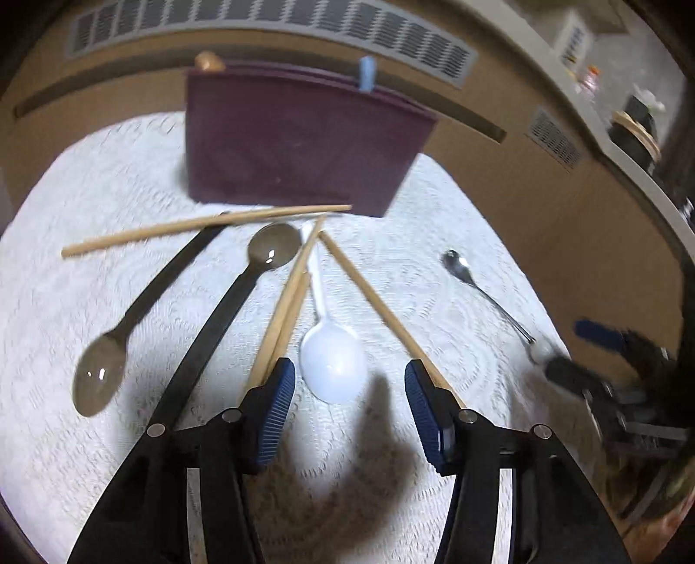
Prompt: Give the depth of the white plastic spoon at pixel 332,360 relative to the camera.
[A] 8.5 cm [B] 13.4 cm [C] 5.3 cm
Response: [B]

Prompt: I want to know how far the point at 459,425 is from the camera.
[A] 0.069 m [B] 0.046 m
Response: [A]

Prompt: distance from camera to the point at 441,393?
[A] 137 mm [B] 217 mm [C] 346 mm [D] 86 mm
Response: [D]

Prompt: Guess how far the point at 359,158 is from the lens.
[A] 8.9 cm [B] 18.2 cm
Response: [B]

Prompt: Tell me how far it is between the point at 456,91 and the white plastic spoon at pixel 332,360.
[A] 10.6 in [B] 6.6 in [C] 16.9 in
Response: [C]

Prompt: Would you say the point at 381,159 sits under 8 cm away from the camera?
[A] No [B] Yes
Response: [A]

